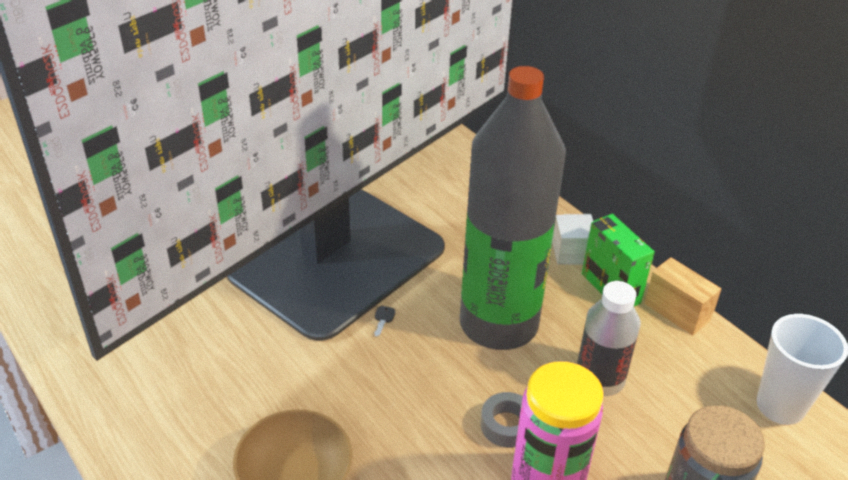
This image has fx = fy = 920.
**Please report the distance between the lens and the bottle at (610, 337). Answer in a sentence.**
Measured from the camera, the bottle at (610, 337) is 88.4 centimeters away.

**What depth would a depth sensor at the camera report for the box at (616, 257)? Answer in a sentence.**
In camera coordinates, the box at (616, 257) has a depth of 100.1 centimeters.

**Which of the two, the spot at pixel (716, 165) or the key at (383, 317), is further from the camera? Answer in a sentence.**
Between the spot at pixel (716, 165) and the key at (383, 317), the one lying at greater depth is the spot at pixel (716, 165).

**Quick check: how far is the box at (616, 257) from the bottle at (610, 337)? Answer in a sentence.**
Taking depth into account, the box at (616, 257) and the bottle at (610, 337) are 14.2 centimeters apart.

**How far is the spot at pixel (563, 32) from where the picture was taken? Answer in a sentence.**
The z-distance from the camera to the spot at pixel (563, 32) is 152.0 centimeters.

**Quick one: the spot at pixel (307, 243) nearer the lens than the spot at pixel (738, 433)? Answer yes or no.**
No

